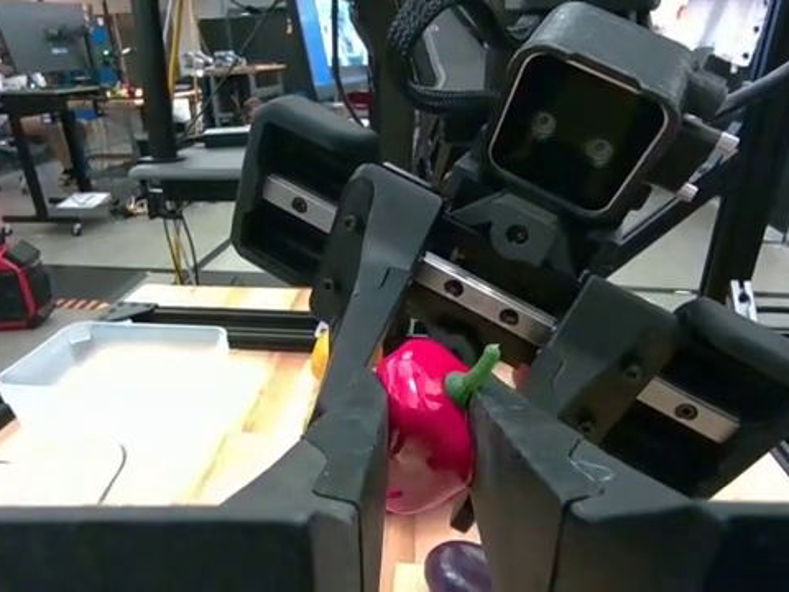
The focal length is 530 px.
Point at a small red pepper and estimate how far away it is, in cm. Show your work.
Position in the image: (429, 383)
Edges: (421, 509), (440, 344)
Size in the image = √((440 - 421)² + (509 - 344)²) = 166 px
Actual size ≈ 3.3 cm
Depth = focal length · actual size / size in the image = 530 · 3.3 / 166 = 10.5 cm
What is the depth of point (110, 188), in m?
4.080
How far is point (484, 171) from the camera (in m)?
0.172
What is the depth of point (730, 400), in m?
0.154
